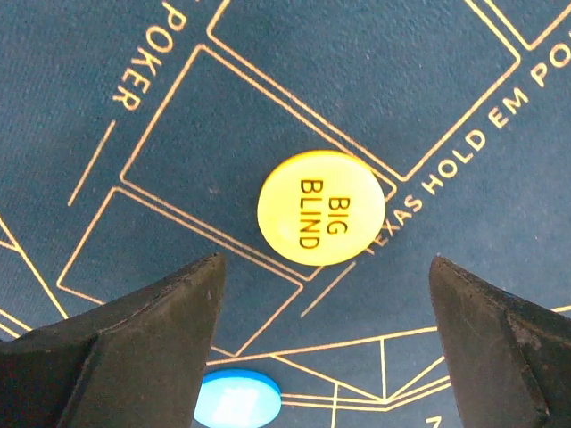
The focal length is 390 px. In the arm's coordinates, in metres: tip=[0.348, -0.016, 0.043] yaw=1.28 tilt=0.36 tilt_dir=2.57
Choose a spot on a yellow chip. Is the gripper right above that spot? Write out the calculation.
Yellow chip: pixel (320, 209)
Going straight down, the gripper lands at: (322, 245)
Offset right in the image ≈ 0.000 m
Offset up in the image ≈ 0.018 m
Image right, in the arm's axes = (cos(yaw), sin(yaw)) = (cos(1.28), sin(1.28)) = (0.287, 0.958)
Image up, in the arm's axes = (-sin(yaw), cos(yaw)) = (-0.958, 0.287)
Move = offset right × image right + offset up × image up = 0.000 × (0.287, 0.958) + 0.018 × (-0.958, 0.287) = (-0.017, 0.005) m
Target = tip + move = (0.348, -0.016) + (-0.017, 0.005) = (0.331, -0.011) m
Distance to move = √((-0.017)² + 0.005²) = 0.018 m
Lined up (within 0.02 m)? 0.018 < 0.02, so yes
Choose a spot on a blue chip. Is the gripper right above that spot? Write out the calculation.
Blue chip: pixel (239, 401)
Going straight down, the gripper lands at: (322, 245)
Offset right in the image ≈ -0.046 m
Offset up in the image ≈ -0.104 m
Image right, in the arm's axes = (cos(yaw), sin(yaw)) = (cos(1.28), sin(1.28)) = (0.287, 0.958)
Image up, in the arm's axes = (-sin(yaw), cos(yaw)) = (-0.958, 0.287)
Move = offset right × image right + offset up × image up = -0.046 × (0.287, 0.958) + (-0.104) × (-0.958, 0.287) = (0.086, -0.074) m
Target = tip + move = (0.348, -0.016) + (0.086, -0.074) = (0.434, -0.090) m
Distance to move = √(0.086² + (-0.074)²) = 0.113 m
Lined up (within 0.02 m)? 0.113 ≥ 0.02, so no
